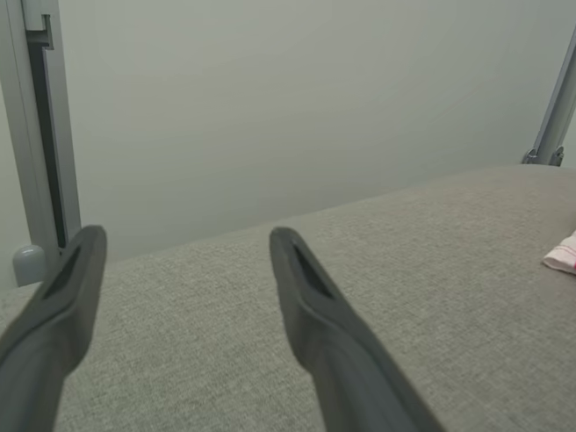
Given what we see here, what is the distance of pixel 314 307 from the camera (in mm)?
84

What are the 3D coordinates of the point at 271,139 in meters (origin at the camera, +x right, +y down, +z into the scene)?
(-0.024, -0.110, 0.629)

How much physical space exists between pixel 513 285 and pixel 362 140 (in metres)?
0.485

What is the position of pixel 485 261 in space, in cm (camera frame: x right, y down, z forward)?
(12.4, 2.9, 30.6)

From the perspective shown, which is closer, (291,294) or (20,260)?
(291,294)

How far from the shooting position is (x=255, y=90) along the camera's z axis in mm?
577

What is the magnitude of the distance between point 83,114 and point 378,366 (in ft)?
1.554

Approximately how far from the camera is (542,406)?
19.6 centimetres

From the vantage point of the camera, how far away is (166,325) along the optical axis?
21.8 centimetres

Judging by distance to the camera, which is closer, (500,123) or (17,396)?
(17,396)

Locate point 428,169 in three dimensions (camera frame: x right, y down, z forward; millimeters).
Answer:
(258, -87, 877)

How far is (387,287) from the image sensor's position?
0.874 ft

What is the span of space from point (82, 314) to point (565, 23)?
1.105 m

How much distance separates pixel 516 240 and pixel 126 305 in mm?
275

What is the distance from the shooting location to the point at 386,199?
1.389 feet

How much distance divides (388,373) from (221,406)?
122 mm

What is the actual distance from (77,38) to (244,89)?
0.724ft

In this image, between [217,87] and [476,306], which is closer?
[476,306]

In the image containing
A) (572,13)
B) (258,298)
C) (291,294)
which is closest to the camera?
(291,294)

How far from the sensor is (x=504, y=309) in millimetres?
256

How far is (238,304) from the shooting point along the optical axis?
0.239m

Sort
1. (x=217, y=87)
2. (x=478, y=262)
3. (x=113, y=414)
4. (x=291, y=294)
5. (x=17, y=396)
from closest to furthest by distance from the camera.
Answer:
(x=17, y=396), (x=291, y=294), (x=113, y=414), (x=478, y=262), (x=217, y=87)

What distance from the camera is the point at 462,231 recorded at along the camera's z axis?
0.351 meters
